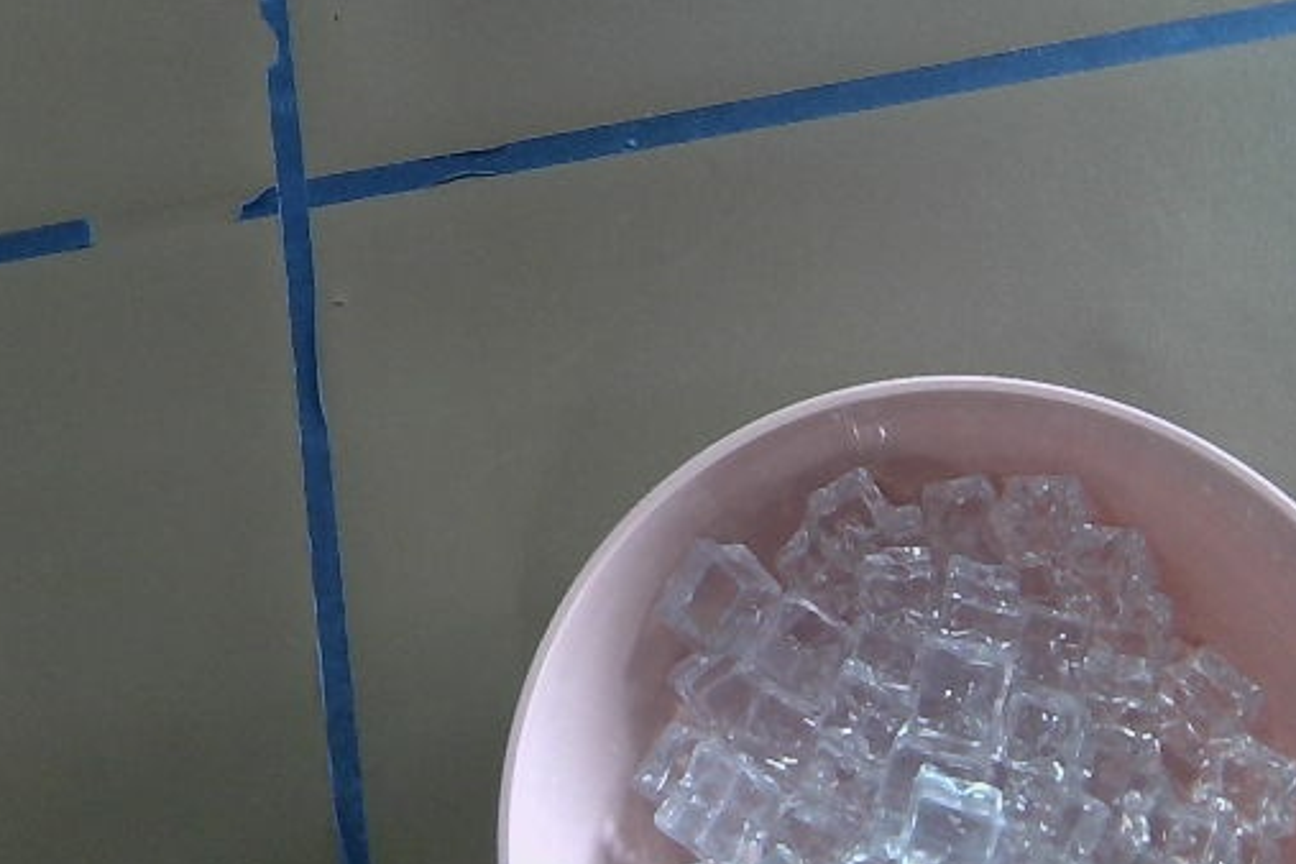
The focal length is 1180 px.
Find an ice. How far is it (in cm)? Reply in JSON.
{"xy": [719, 589], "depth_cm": 31.7}
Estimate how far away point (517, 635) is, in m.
0.36
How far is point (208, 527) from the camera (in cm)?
38.2
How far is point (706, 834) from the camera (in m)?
0.30
